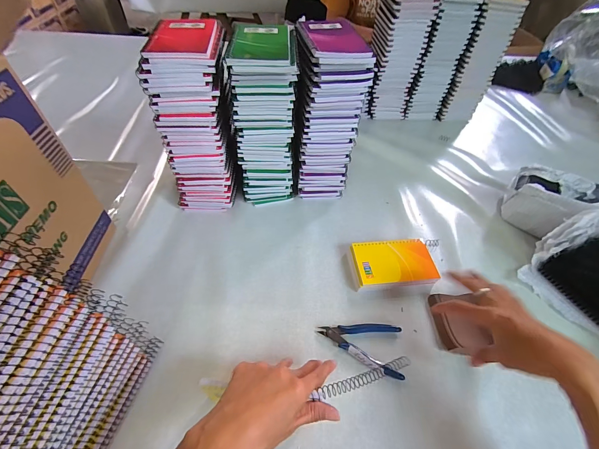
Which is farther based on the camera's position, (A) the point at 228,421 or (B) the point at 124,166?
(B) the point at 124,166

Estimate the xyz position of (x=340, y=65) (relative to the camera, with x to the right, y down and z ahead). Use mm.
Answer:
(57, -221, 396)

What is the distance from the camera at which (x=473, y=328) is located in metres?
0.397

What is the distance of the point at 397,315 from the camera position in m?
0.441

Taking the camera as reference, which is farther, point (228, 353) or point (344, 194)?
point (344, 194)

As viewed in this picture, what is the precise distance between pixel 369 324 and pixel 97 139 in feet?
2.664

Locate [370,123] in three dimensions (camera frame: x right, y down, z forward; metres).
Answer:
(0.198, -0.284, 0.797)

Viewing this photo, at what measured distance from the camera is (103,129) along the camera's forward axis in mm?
778

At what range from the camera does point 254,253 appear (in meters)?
0.510

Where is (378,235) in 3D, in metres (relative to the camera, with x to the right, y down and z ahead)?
(0.149, 0.021, 0.540)

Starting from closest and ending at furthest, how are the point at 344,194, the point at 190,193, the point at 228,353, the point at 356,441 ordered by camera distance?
the point at 356,441
the point at 228,353
the point at 190,193
the point at 344,194

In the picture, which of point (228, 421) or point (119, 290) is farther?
point (119, 290)

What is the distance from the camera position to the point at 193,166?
48.5 cm

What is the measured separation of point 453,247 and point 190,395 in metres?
0.495

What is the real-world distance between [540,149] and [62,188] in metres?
1.036

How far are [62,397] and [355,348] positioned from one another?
32.6 cm

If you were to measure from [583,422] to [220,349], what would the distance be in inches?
15.52

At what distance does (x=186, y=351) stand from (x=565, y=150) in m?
0.997

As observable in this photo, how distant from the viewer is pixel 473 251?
0.527m

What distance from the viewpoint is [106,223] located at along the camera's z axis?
0.480 m

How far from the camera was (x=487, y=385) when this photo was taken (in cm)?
38.5

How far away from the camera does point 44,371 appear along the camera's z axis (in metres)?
0.249

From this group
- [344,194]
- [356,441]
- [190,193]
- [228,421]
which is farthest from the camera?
[344,194]
